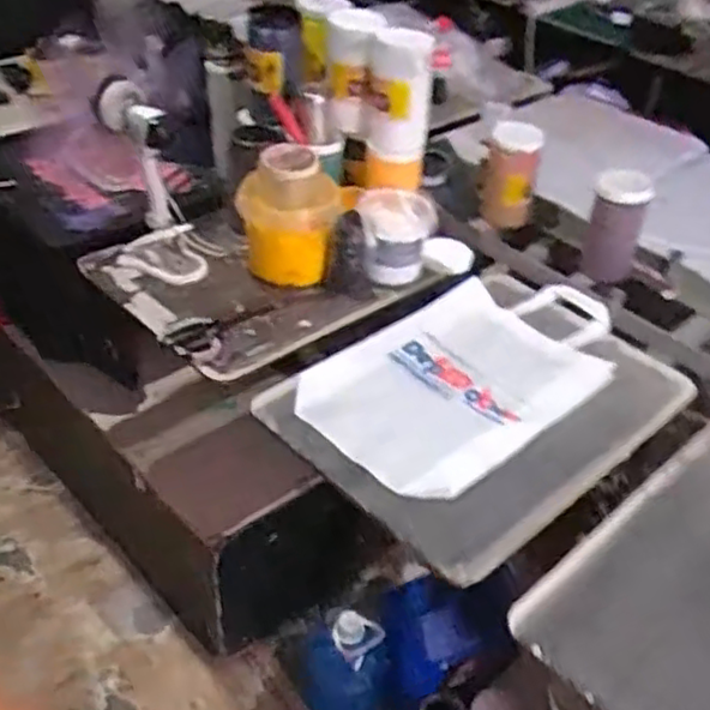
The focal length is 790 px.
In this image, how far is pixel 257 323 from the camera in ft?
4.039

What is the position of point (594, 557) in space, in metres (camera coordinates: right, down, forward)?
(0.291, 0.246, 0.931)

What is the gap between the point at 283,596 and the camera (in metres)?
1.784

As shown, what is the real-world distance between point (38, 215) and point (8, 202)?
8.6cm

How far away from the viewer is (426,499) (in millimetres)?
991

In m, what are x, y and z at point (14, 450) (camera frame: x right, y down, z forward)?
(-0.895, 0.254, 2.120)

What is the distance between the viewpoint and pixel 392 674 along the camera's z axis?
1.520 m

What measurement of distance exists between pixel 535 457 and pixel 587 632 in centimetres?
26.6

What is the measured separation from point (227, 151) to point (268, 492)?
59.8 cm

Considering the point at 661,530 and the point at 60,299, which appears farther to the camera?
the point at 60,299

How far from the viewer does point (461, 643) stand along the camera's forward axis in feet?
4.798

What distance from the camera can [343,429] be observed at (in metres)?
1.078

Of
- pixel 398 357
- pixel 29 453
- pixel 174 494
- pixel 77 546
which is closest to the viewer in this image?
pixel 398 357

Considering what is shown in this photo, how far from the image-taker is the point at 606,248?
147.5 cm

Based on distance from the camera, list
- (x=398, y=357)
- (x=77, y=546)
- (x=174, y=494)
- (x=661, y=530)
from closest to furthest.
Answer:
(x=661, y=530) < (x=398, y=357) < (x=174, y=494) < (x=77, y=546)

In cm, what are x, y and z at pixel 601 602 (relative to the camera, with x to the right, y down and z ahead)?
(28.3, 28.4, 87.5)

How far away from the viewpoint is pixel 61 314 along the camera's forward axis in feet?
5.112

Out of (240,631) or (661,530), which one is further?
(240,631)

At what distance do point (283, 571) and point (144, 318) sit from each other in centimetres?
77.8

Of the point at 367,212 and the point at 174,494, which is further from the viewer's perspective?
the point at 174,494

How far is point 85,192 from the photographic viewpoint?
4.904 ft

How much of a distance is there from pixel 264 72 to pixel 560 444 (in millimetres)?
777

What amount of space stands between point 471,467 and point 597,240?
64.5 centimetres
